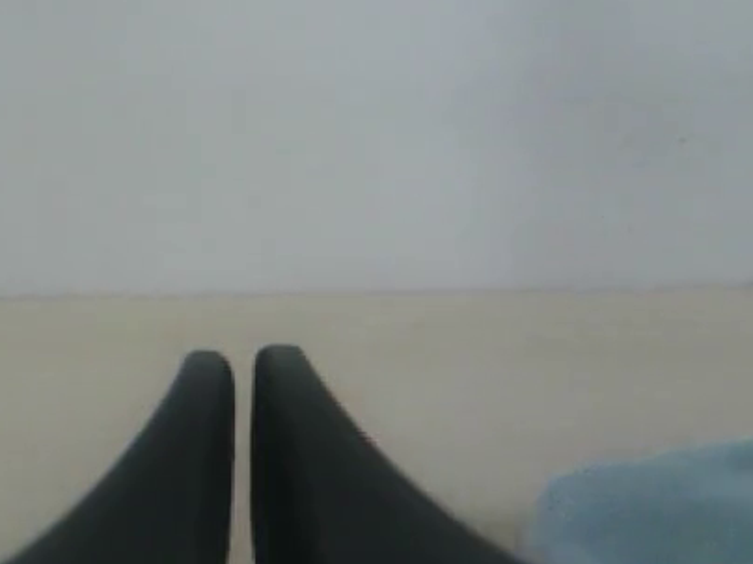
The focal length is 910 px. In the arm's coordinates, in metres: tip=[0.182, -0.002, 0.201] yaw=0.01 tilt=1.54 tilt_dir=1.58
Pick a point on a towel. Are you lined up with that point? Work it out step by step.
Towel: at (712, 551)
Where the gripper would land, going straight down: below the image
Offset right in the image ≈ 0.198 m
Offset up in the image ≈ 0.214 m
Image right, in the arm's axes = (cos(yaw), sin(yaw)) = (cos(0.01), sin(0.01)) = (1.000, 0.010)
Image up, in the arm's axes = (-sin(yaw), cos(yaw)) = (-0.010, 1.000)
Move = offset right × image right + offset up × image up = 0.198 × (1.000, 0.010) + 0.214 × (-0.010, 1.000) = (0.196, 0.216) m
Goal = tip + move = (0.182, -0.002) + (0.196, 0.216) = (0.378, 0.214) m
Length of the move = √(0.196² + 0.216²) = 0.292 m
Lined up (within 0.02 m)? 0.292 ≥ 0.02, so no
